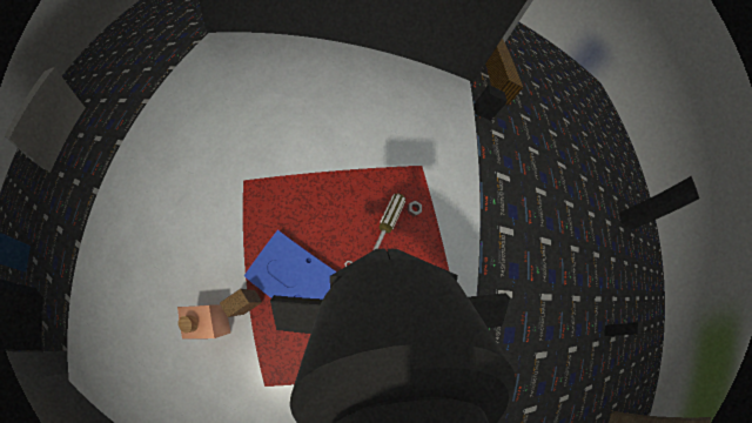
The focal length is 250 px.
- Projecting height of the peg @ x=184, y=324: 0.02m
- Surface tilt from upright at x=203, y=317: 88 deg
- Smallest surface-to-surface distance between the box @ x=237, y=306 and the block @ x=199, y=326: 0.02m
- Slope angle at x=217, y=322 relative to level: 89 deg
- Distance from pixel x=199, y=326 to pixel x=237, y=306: 0.08m
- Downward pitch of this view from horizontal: 67 deg
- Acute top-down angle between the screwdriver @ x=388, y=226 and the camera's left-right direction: 65 deg
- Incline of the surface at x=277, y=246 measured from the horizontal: 0 deg
